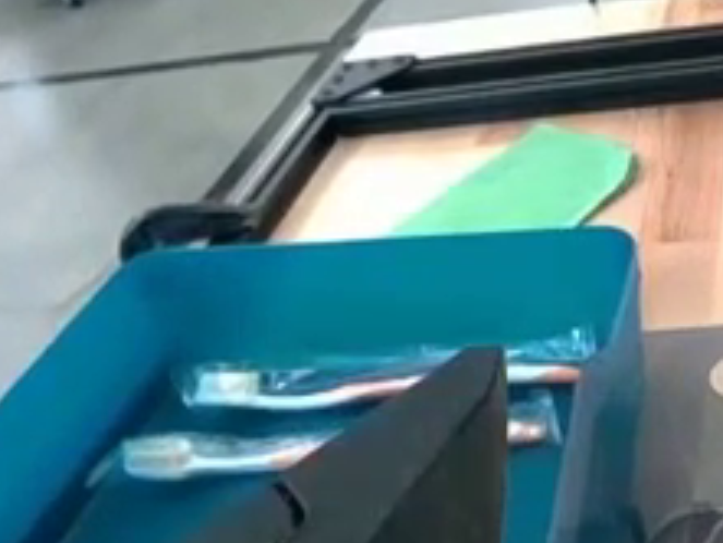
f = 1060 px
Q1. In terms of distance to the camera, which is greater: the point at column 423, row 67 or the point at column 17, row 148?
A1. point at column 17, row 148

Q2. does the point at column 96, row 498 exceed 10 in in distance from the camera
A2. Yes

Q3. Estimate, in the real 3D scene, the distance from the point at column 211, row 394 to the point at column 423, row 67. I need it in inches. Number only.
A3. 13.0

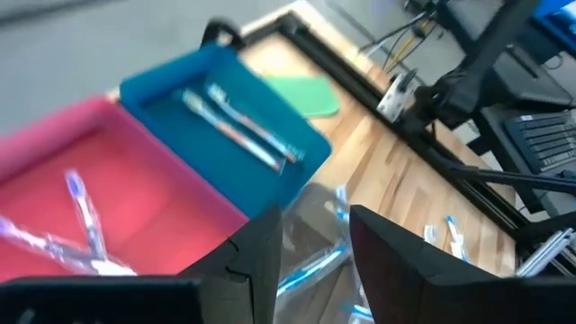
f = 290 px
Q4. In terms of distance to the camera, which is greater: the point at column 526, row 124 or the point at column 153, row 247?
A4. point at column 526, row 124

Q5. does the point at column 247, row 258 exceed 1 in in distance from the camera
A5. Yes

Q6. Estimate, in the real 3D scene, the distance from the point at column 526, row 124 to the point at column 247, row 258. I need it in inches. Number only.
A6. 37.2

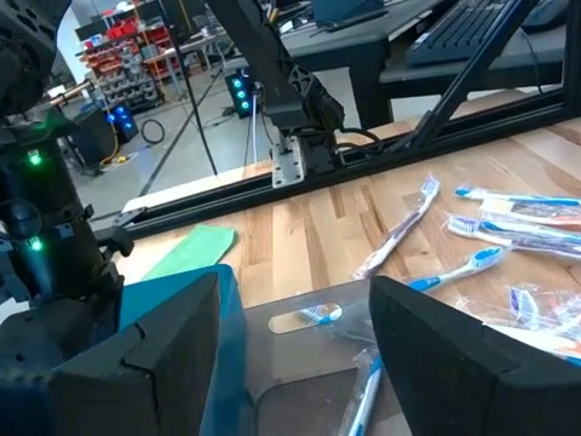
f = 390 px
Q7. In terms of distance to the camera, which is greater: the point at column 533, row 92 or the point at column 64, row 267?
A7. point at column 533, row 92

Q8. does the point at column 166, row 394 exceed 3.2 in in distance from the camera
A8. No

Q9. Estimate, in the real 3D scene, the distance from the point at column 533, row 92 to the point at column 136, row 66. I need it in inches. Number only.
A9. 207.8

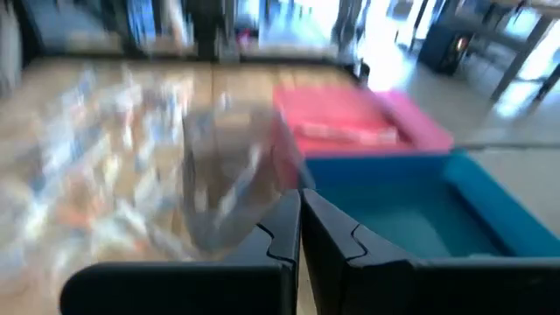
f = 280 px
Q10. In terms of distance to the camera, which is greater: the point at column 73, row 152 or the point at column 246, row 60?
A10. point at column 246, row 60

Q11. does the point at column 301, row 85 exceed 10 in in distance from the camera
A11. Yes

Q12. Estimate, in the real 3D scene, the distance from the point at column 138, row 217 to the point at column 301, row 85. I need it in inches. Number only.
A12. 18.8

